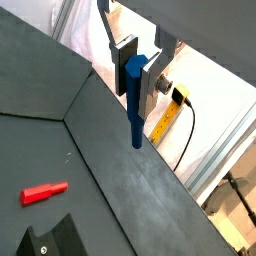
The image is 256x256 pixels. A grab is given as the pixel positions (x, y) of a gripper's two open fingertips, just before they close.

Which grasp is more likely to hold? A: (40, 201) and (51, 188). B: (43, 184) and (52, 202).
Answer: B

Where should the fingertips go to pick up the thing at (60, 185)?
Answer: [[41, 180], [44, 213]]

